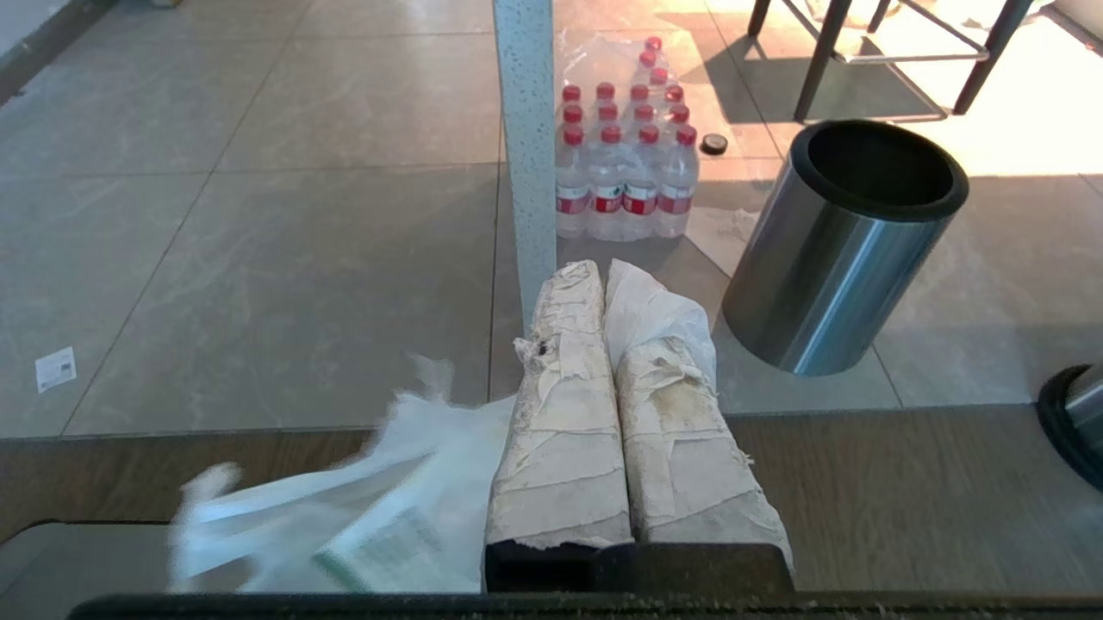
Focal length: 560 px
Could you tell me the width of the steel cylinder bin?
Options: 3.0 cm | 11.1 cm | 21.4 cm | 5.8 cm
21.4 cm
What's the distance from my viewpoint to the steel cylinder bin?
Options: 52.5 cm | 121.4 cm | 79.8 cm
79.8 cm
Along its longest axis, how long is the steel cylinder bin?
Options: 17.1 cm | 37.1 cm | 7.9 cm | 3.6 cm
37.1 cm
